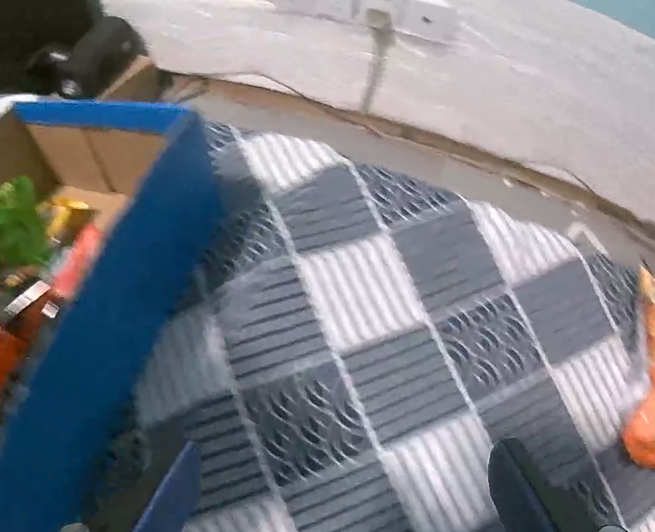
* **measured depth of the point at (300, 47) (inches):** 33.2
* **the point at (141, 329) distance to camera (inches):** 10.9
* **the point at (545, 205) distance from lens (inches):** 33.3
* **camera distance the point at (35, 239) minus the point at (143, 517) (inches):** 9.7
